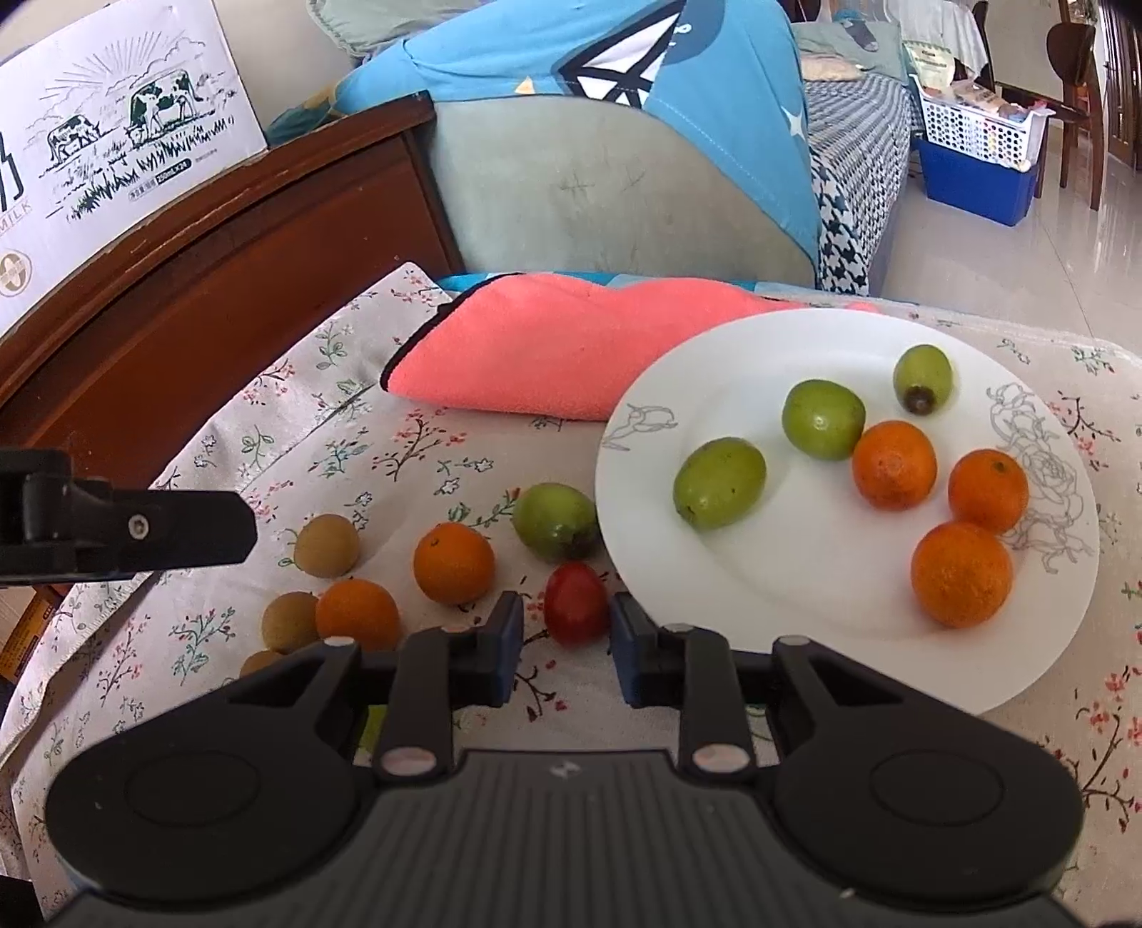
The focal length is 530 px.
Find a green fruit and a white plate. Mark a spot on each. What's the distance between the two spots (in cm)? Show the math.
Green fruit: at (719, 481), depth ≈ 16.9 cm
White plate: at (819, 565), depth ≈ 16.1 cm
Offset in the image plane ≈ 4.4 cm
Depth offset = 16.9 - 16.1 = 0.8 cm
Straight-line distance = √(offset in the image plane² + depth offset²) = √(4.4² + 0.8²) = 4.5 cm
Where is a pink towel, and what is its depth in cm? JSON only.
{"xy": [525, 343], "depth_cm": 27.4}
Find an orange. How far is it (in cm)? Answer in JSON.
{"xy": [961, 568], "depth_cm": 11.7}
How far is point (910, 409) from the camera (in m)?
0.187
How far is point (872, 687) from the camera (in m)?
0.068
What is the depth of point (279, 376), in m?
0.324
